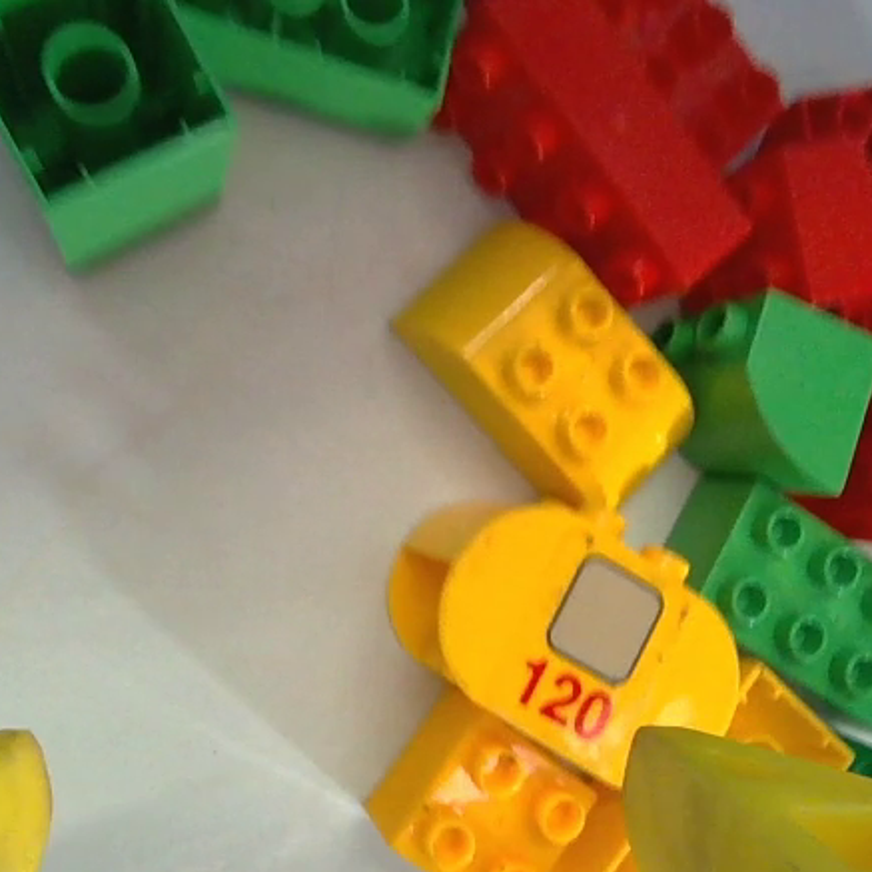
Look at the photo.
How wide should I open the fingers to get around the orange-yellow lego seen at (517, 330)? 3.4 cm
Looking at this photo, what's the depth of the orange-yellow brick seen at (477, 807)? 14.8 cm
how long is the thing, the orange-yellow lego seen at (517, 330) 5.8 cm
